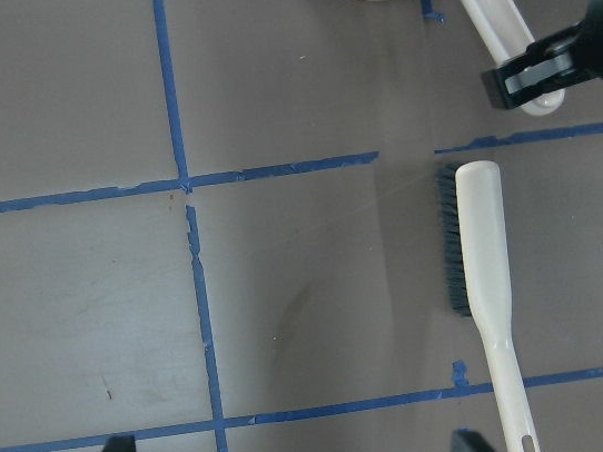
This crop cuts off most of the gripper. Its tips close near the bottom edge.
Input: Euclidean distance, fingertips → the brush at (471,187)?
Output: about 35.2 centimeters
